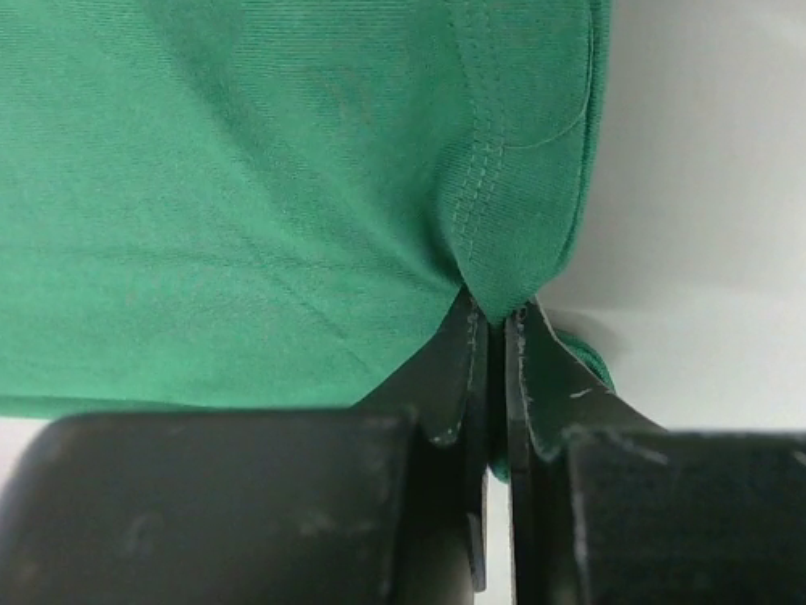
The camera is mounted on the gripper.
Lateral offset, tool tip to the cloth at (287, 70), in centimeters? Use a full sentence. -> For the fingers to line up with the cloth at (287, 70), the hand should shift 4.1 centimeters left.
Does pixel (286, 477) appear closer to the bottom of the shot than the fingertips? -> Yes.
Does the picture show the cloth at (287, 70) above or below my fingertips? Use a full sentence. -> In the picture, the cloth at (287, 70) is above the fingertips.
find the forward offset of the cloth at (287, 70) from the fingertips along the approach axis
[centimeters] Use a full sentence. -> Projected onto the approach axis, the distance from the fingertips to the cloth at (287, 70) comes to 1.7 centimeters.
